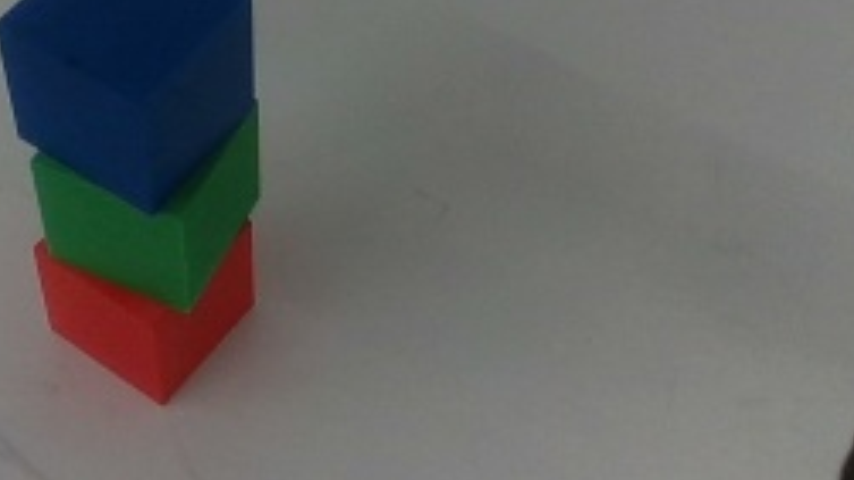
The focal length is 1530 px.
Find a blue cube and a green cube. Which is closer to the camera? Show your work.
Blue cube: pixel (130, 32), depth ≈ 40.4 cm
Green cube: pixel (161, 250), depth ≈ 44.5 cm
Depths: 40.4 < 44.5
Answer: blue cube
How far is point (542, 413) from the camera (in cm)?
50.7
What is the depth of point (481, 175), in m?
0.57
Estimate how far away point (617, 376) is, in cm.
51.8
